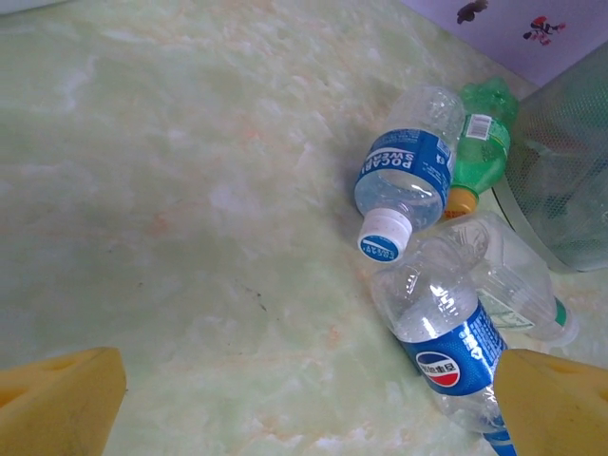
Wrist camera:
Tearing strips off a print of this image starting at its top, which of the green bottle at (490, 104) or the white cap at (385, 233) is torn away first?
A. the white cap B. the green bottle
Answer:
B
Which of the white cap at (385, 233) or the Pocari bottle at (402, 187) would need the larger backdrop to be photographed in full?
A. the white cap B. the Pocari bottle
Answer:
B
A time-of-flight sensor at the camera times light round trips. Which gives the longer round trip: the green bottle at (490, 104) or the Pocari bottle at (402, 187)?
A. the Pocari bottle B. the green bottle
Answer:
B
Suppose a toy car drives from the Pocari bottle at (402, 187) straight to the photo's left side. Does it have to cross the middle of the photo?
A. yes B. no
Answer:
A
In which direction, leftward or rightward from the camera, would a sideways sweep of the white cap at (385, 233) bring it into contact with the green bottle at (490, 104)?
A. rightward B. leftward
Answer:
A
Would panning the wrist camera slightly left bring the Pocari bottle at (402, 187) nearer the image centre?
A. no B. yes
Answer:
A
